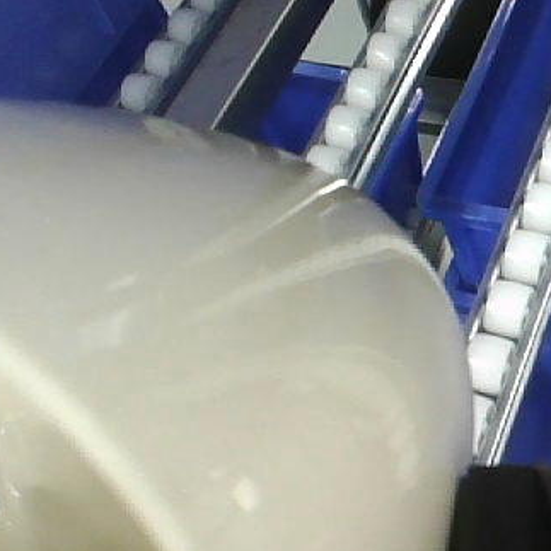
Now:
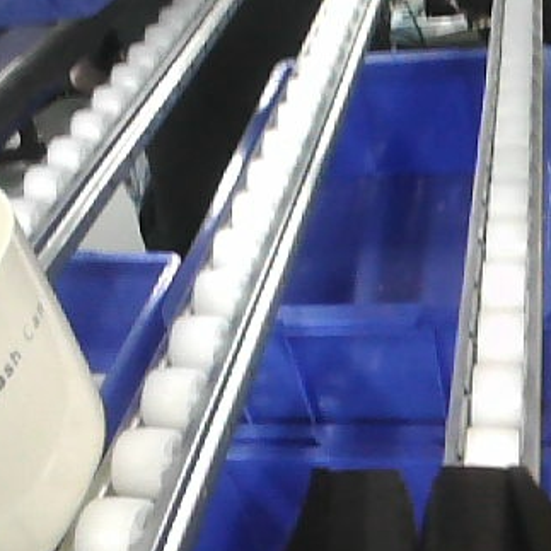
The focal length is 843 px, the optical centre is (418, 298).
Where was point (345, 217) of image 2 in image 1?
out of view
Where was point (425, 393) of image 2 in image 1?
out of view
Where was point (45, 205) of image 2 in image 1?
[348, 147]
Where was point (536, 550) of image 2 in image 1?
on the gripper
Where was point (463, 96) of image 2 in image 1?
out of view
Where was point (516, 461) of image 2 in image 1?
out of view
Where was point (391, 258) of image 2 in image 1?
out of view
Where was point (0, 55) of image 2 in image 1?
out of view
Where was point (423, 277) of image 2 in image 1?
out of view
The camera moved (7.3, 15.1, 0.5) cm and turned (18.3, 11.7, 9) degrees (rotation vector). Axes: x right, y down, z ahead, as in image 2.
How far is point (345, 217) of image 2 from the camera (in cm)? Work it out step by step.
Same point in image 1: out of view, so can't triangulate
Depth ≈ 108.0 cm
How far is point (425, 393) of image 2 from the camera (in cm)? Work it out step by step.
Same point in image 1: out of view, so can't triangulate
Depth ≈ 80.0 cm
